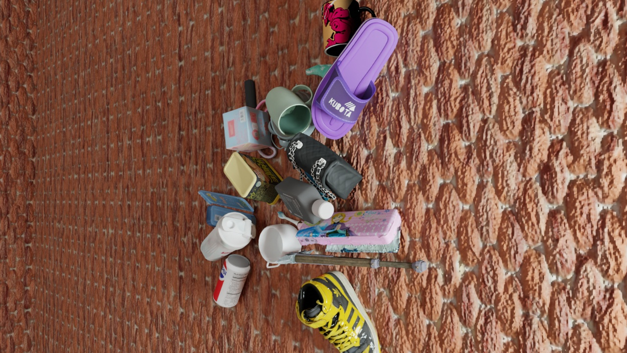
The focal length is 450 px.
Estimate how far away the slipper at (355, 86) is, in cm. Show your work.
Opposite edges: (388, 23), (319, 132)
Physical span across the line of sight ≈ 26.4 cm
Span in the image = √((388 − 319)² + (132 − 23)²) = 129 px
Distance = focal length × physical span ÷ span in the image = 450 × 26.4 ÷ 129 = 92.1 cm
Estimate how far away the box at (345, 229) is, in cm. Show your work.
Opposite edges: (296, 234), (399, 230)
Physical span across the line of sight ≈ 21.9 cm
Span in the image = √((399 − 296)² + (234 − 230)²) = 103 px
Distance = focal length × physical span ÷ span in the image = 450 × 21.9 ÷ 103 = 95.7 cm
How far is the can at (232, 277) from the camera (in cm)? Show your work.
Opposite edges: (241, 255), (221, 306)
Physical span across the line of sight ≈ 15.0 cm
Span in the image = √((241 − 221)² + (306 − 255)²) = 55 px
Distance = focal length × physical span ÷ span in the image = 450 × 15.0 ÷ 55 = 122.7 cm
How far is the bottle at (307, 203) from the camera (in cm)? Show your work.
Opposite edges: (284, 179), (326, 219)
Physical span across the line of sight ≈ 12.7 cm
Span in the image = √((326 − 284)² + (219 − 179)²) = 58 px
Distance = focal length × physical span ÷ span in the image = 450 × 12.7 ÷ 58 = 98.5 cm
